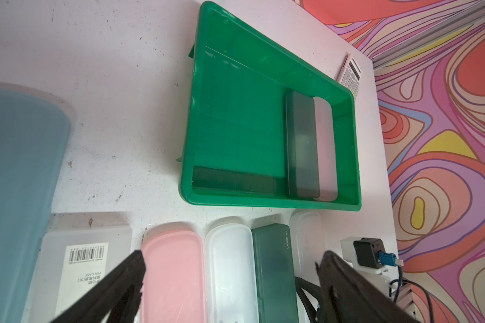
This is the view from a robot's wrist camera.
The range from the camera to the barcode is 17.3 cm.
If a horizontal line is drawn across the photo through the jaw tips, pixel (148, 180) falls above it.
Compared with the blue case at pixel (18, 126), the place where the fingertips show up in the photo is lower.
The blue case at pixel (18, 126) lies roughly 22.1 cm from the fingertips.
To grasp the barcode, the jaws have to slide left.
